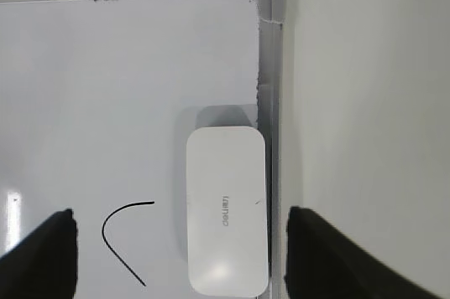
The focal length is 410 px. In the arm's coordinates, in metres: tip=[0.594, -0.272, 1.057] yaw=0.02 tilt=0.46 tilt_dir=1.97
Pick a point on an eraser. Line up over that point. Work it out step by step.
Eraser: pixel (227, 211)
Going straight down, the gripper lands at: (222, 179)
Gap right in the picture ≈ 0.003 m
Gap up in the picture ≈ -0.027 m
Picture right, in the arm's axes = (cos(yaw), sin(yaw)) = (cos(0.02), sin(0.02)) = (1.000, 0.020)
Picture up, in the arm's axes = (-sin(yaw), cos(yaw)) = (-0.020, 1.000)
Move = gap right × picture right + gap up × picture up = 0.003 × (1.000, 0.020) + (-0.027) × (-0.020, 1.000) = (0.004, -0.027) m
Goal = tip + move = (0.594, -0.272) + (0.004, -0.027) = (0.598, -0.299) m
Distance to move = √(0.004² + (-0.027)²) = 0.027 m
Lined up to begin with (within 0.02 m)? 0.027 ≥ 0.02, so no
